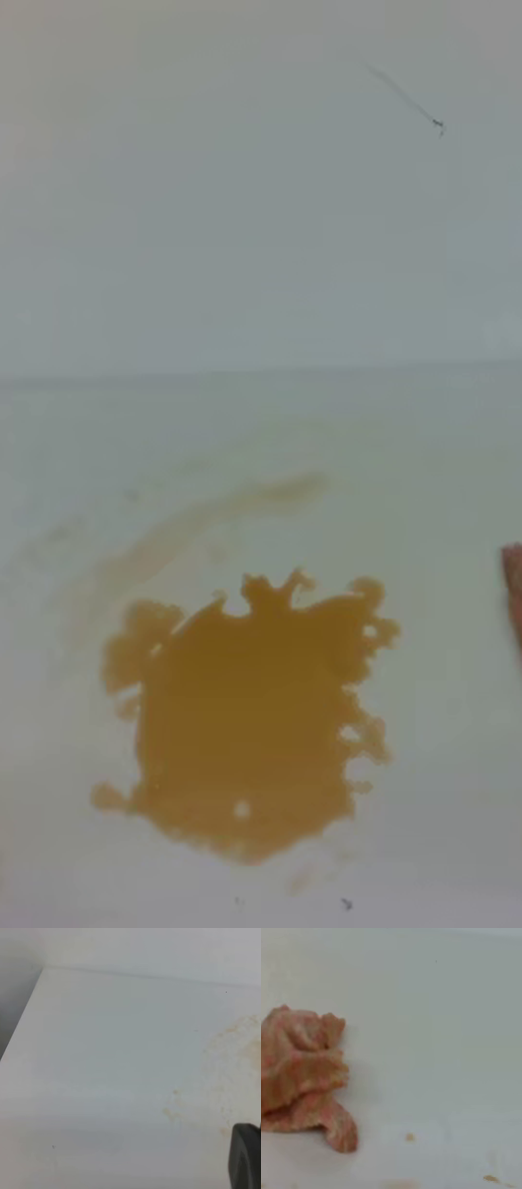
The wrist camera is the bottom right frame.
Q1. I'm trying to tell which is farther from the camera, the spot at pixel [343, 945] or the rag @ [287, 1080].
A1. the spot at pixel [343, 945]

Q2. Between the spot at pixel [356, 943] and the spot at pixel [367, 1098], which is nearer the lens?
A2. the spot at pixel [367, 1098]

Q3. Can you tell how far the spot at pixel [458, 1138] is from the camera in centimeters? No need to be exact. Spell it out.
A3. thirty-seven centimetres

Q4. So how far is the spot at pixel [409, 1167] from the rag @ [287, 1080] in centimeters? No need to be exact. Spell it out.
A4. nine centimetres

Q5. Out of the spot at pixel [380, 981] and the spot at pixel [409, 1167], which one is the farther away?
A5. the spot at pixel [380, 981]

